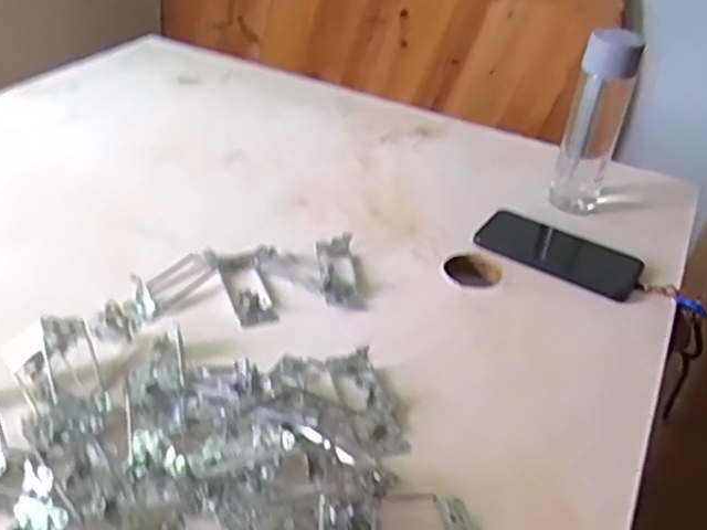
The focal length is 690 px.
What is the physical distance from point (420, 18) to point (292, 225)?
3.197 ft

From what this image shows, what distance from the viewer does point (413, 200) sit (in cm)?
78.2

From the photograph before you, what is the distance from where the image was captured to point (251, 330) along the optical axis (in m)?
0.596

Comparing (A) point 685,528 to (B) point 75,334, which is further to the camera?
(A) point 685,528

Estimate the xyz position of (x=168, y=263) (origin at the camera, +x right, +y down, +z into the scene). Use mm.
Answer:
(-179, -2, 666)

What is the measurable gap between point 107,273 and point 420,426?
0.335 meters

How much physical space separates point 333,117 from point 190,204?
27.1cm

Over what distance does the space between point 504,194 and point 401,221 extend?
5.93 inches

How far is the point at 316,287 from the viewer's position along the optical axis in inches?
25.14

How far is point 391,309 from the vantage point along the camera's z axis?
2.062 feet

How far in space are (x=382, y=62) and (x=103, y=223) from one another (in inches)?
41.54

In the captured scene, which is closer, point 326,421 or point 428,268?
point 326,421

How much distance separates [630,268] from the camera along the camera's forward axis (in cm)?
69.4

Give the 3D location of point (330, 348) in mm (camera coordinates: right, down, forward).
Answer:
(-19, 70, 579)

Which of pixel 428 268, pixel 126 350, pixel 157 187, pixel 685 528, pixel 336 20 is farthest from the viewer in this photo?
pixel 336 20

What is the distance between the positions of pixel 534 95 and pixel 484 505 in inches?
48.40

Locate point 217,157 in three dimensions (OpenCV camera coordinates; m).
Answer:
(-0.165, -0.130, 0.831)

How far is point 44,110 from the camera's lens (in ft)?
2.911

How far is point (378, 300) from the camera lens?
64.0 centimetres

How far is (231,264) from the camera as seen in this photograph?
2.159ft

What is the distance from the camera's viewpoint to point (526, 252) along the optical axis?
72.3 centimetres

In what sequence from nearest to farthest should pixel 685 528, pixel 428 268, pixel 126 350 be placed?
pixel 126 350 < pixel 428 268 < pixel 685 528

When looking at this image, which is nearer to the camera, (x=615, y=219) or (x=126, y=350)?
(x=126, y=350)
